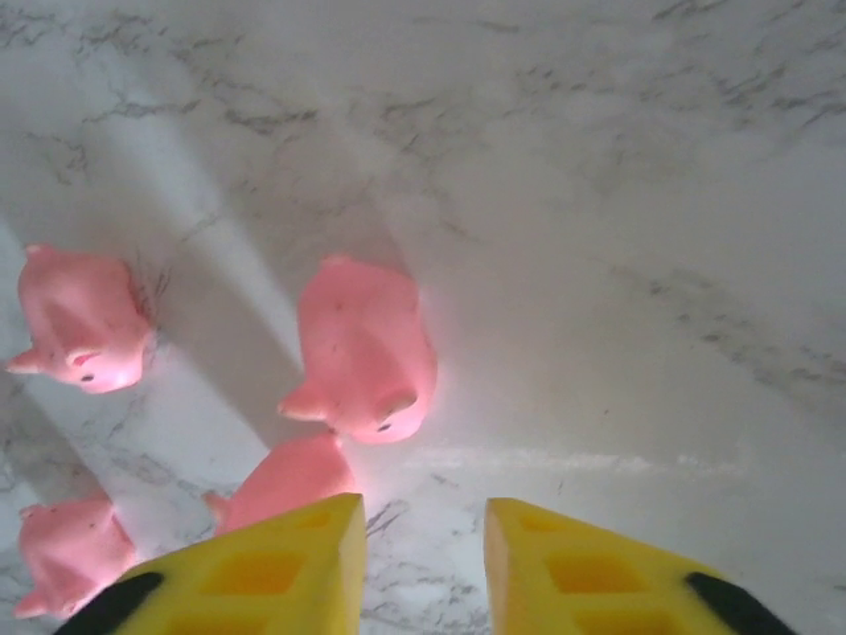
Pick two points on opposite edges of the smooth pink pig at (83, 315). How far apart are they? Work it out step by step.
Actual size ≈ 3.9 cm
Edge pixels: (71, 382), (95, 256)
Size in pixels = √((95 - 71)² + (382 - 256)²) = 128 px
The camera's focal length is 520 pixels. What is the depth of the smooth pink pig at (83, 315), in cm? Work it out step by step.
Depth = focal length · actual size / size in pixels = 520 · 3.9 / 128 = 15.8 cm
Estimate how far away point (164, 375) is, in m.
0.175
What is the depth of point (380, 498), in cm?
15.3
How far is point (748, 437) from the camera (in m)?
0.113
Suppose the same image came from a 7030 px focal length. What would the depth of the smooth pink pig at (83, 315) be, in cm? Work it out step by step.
Depth = focal length · actual size / size in pixels = 7030 · 3.9 / 128 = 214.2 cm
